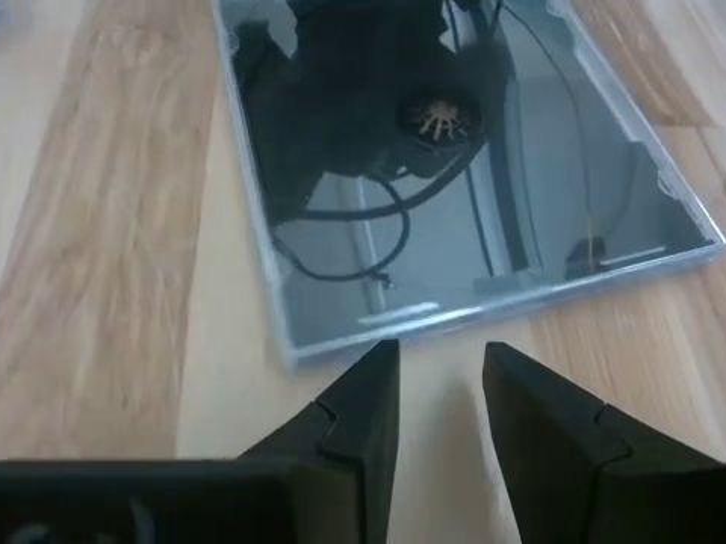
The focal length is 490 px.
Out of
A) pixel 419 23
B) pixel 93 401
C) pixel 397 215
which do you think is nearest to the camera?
pixel 93 401

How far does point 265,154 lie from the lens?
142mm

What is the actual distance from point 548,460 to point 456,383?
45 mm

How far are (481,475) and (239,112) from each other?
4.69 inches

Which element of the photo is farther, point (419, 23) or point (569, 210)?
point (419, 23)

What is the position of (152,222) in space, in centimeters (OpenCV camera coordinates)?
(-5.4, -1.3, 13.0)

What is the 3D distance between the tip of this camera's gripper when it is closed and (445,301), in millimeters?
20

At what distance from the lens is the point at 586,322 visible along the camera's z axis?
12.5cm

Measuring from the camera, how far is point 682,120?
0.161 metres

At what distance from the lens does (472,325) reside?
0.122 m

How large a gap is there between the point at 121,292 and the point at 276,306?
36 mm

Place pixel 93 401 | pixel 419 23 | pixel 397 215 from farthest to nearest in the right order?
pixel 419 23
pixel 397 215
pixel 93 401

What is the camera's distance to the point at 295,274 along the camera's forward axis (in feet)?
0.412

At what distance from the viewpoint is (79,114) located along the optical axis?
14.3 centimetres

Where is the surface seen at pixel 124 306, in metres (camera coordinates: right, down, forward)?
(-0.056, 0.008, 0.119)

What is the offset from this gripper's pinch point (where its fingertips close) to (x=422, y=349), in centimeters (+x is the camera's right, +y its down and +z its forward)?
(-0.3, 0.0, 1.1)

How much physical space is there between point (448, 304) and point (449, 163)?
46mm

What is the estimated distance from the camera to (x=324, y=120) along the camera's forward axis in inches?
5.90

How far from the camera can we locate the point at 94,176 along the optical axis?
5.28 inches

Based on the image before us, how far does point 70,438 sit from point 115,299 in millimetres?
32

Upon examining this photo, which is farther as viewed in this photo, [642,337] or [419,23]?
[419,23]

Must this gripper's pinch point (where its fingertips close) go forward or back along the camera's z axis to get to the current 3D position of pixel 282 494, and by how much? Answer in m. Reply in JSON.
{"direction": "back", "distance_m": 0.071}

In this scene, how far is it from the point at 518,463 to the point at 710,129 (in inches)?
5.72

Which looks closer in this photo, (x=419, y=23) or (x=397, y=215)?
(x=397, y=215)

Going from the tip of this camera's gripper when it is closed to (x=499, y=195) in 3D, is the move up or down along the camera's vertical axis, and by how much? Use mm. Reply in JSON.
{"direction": "up", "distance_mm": 41}

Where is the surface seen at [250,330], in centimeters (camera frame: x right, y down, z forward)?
(-2.6, 1.4, 11.8)

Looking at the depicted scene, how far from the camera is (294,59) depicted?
0.160 meters
